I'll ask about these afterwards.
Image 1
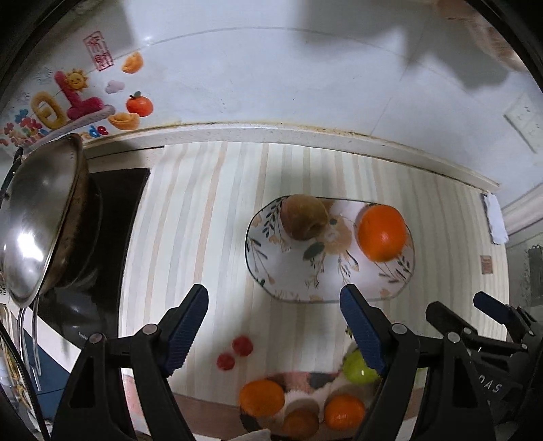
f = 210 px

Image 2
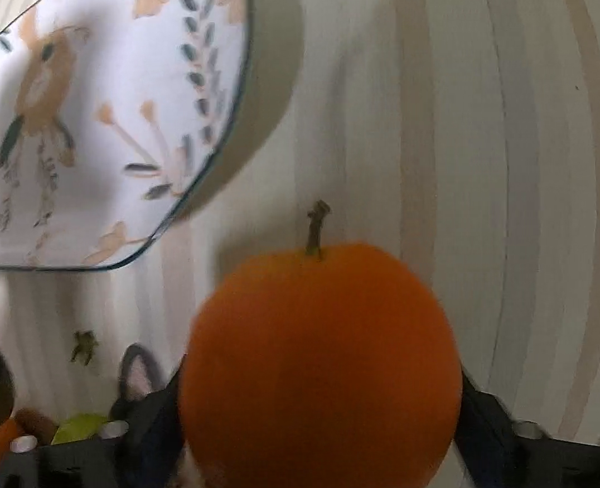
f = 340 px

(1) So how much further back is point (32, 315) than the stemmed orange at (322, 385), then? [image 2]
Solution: ~0.099m.
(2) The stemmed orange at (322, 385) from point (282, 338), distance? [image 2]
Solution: ~0.013m.
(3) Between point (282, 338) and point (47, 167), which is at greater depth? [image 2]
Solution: Point (47, 167).
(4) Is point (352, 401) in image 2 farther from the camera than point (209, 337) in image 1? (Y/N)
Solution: N.
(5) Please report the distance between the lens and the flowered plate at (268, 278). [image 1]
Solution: ~0.285m.
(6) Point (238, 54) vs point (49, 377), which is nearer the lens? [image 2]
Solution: Point (238, 54).
